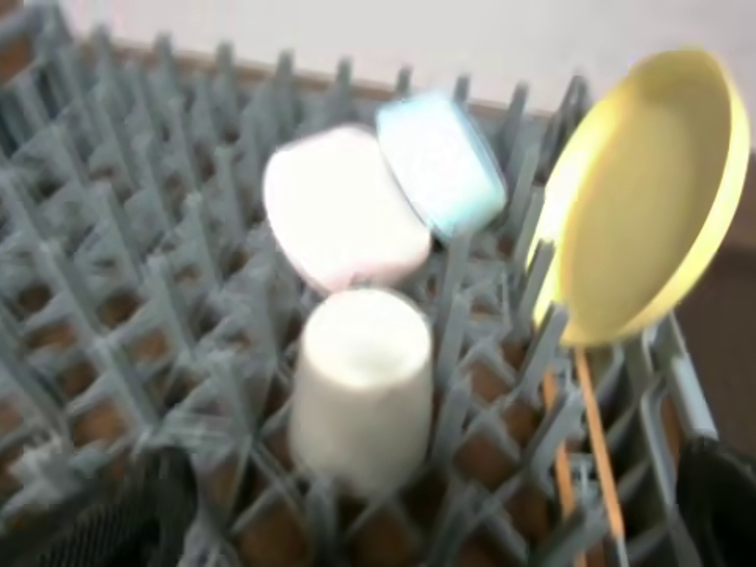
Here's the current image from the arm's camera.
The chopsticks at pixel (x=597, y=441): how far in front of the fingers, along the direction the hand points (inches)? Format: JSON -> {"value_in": 6.3}
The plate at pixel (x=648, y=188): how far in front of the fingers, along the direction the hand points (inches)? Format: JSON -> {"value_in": 9.2}
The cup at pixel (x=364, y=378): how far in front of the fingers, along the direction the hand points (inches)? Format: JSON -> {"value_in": 4.0}
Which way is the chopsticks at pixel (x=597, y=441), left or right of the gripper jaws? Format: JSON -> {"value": "right"}
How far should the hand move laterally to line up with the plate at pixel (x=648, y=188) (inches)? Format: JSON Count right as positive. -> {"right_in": 5.2}
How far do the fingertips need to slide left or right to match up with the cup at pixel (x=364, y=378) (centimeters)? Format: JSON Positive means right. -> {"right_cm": -2.7}
